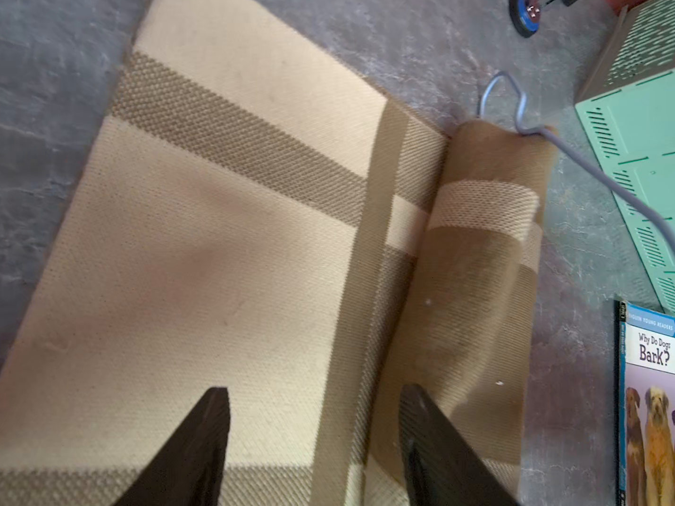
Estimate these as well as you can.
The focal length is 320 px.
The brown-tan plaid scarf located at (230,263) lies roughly 7.2 centimeters from the fingertips.
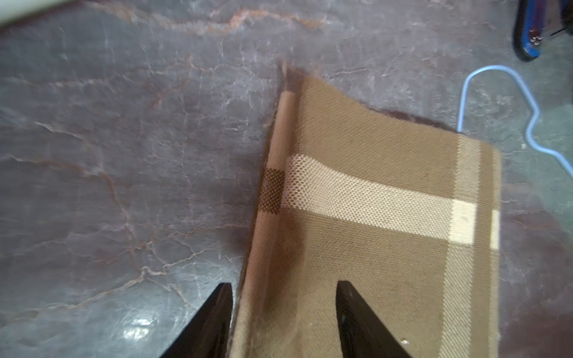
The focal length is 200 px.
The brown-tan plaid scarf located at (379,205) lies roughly 9.6 centimeters from the fingertips.
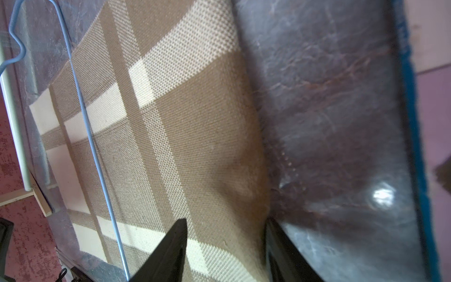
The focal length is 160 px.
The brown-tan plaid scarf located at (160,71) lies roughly 10.8 centimeters from the fingertips.
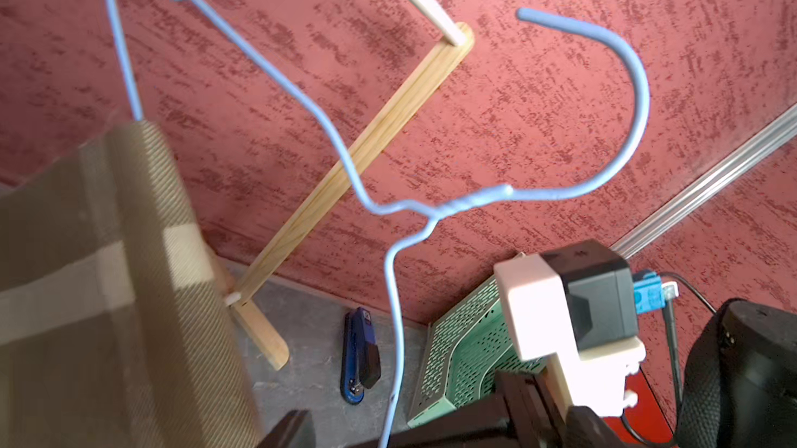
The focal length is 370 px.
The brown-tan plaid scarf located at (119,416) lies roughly 17.5 centimeters from the fingertips.
